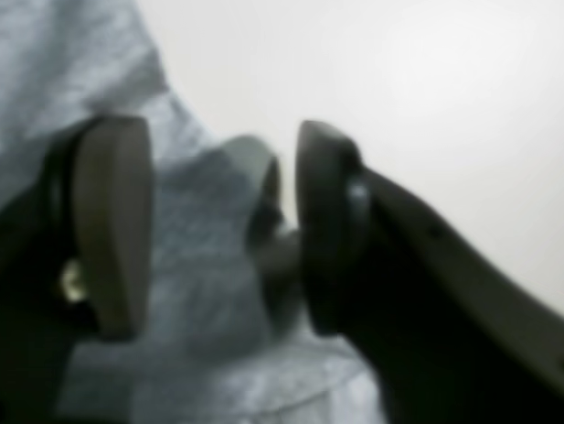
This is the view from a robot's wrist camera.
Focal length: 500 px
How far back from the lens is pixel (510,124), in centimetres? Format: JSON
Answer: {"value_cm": 13.7}
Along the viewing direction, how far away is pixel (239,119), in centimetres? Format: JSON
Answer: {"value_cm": 11.9}
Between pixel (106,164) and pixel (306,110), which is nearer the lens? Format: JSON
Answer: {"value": "pixel (106,164)"}
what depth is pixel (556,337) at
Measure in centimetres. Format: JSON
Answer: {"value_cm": 6.2}
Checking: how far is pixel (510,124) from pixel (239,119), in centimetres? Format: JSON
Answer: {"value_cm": 7.1}
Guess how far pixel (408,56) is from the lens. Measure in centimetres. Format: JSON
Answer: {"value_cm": 12.6}
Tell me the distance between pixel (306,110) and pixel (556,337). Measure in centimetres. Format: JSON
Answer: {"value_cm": 7.6}
